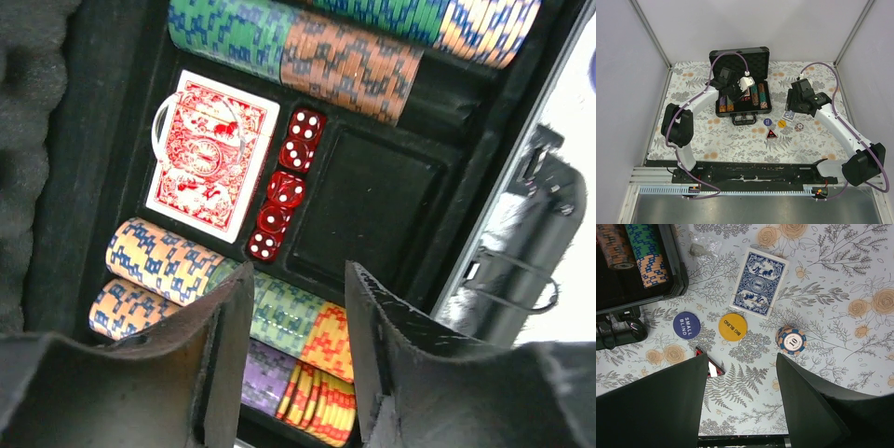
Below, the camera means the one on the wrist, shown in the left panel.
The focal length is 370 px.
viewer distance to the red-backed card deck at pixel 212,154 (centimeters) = 22.2
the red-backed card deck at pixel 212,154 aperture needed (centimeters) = 7.0
